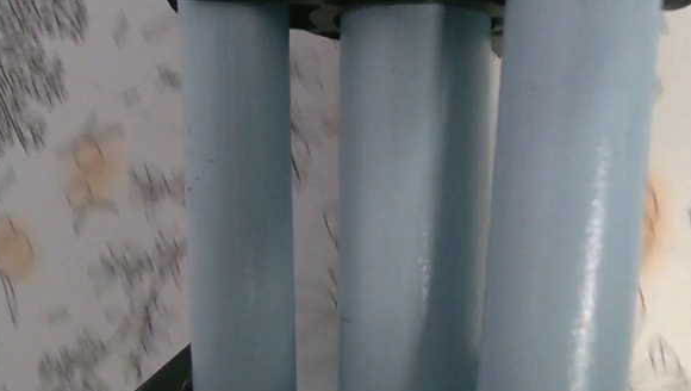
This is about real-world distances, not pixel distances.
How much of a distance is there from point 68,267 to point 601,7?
0.381ft

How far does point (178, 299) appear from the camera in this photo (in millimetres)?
113

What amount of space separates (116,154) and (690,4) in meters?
0.115

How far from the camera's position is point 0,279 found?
0.122 m

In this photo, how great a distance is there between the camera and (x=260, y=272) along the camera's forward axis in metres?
0.070

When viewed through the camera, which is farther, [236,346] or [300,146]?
[300,146]

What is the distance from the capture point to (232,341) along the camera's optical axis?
0.233 ft

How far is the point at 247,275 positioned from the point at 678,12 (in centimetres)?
8.5

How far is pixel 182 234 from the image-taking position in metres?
0.111

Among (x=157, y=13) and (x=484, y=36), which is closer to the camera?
(x=484, y=36)

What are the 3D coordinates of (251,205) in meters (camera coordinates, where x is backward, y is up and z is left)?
(-0.069, -0.001, 0.012)

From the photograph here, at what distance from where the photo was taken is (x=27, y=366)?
4.83 inches

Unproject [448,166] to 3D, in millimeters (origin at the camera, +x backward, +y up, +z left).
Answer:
(-69, 4, -14)

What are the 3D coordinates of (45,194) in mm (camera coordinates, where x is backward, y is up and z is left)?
(-117, 0, 67)

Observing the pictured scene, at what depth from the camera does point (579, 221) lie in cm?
5.4

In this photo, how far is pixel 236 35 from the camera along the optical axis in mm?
66

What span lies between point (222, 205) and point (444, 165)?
0.099 ft

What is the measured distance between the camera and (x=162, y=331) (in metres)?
0.114

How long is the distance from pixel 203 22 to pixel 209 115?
1.2 centimetres

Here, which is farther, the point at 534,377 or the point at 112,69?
the point at 112,69
